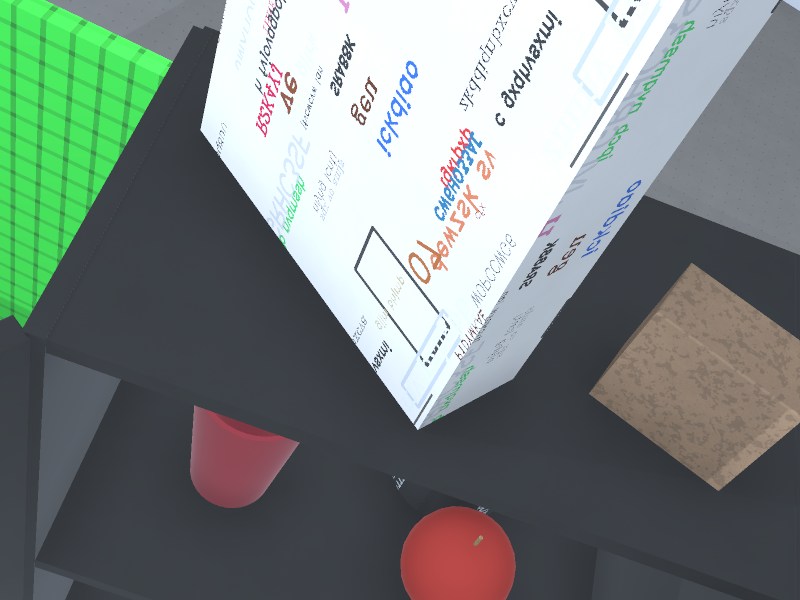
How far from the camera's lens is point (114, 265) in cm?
48.4

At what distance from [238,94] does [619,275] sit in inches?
8.43

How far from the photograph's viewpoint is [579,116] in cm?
33.5

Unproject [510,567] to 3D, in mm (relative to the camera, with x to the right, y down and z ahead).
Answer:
(67, 162, 666)

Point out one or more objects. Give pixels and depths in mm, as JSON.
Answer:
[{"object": "box", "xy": [706, 379], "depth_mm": 469}]

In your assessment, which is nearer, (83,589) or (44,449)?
(44,449)

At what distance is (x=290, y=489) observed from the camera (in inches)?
28.17

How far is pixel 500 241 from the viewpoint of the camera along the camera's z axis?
15.24 inches

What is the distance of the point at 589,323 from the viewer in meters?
0.543

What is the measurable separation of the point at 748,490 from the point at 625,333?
0.094m

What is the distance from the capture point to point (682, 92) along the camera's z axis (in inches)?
13.54

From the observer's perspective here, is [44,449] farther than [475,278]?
Yes

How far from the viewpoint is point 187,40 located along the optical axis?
575 millimetres

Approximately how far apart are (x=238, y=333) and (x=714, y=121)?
259.7 cm

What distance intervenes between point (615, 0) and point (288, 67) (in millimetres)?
183

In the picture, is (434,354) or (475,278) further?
(434,354)

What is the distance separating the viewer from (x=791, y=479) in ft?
1.715

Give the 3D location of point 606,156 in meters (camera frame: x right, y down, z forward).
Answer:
(0.065, -0.045, 0.349)
